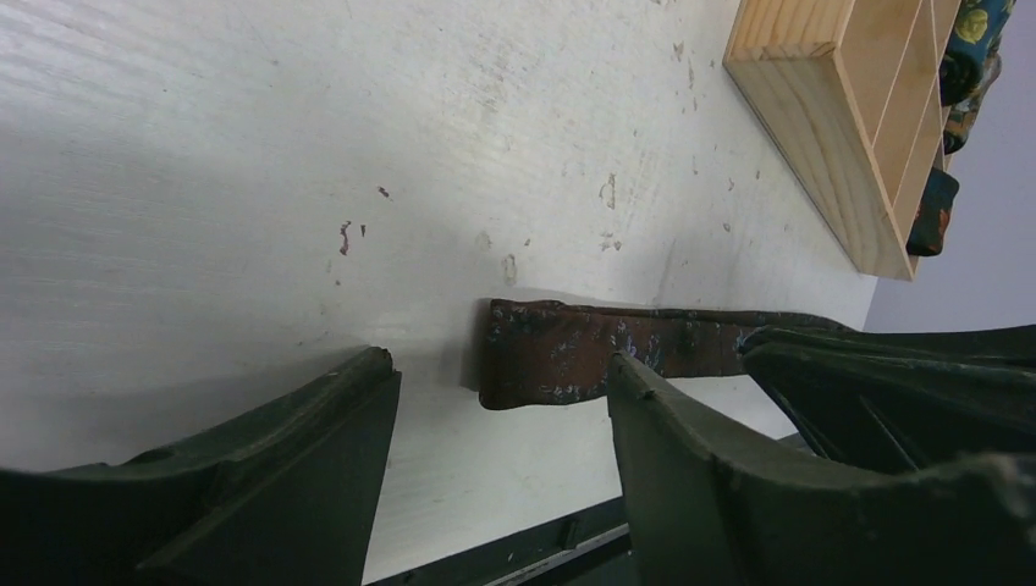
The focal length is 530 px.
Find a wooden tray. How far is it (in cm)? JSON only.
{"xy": [832, 60], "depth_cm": 22.6}
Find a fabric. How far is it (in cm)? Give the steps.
Pixel: (926, 238)
Edges: (922, 256), (945, 173)
Size in the image = √((945 − 922)² + (256 − 173)²) = 86 px
Physical size ≈ 7.8 cm
Depth = focal length × physical size ÷ size in the image = 530 × 7.8 ÷ 86 = 48.1 cm
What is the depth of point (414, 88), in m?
0.141
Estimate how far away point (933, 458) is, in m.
0.170
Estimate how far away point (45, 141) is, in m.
0.092
